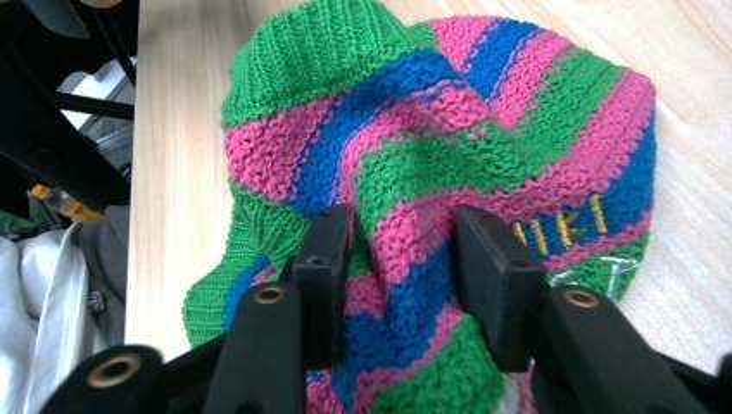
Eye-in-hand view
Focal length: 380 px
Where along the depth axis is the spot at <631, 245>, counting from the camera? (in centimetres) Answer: 10.6cm.
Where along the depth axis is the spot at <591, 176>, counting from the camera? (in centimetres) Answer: 10.3cm.
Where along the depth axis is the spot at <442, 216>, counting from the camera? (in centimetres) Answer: 9.5cm.
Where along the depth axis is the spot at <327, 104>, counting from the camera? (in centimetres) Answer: 9.5cm.
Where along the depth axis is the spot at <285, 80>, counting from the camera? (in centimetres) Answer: 9.2cm.
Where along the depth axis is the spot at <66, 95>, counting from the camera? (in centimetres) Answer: 117.4cm.
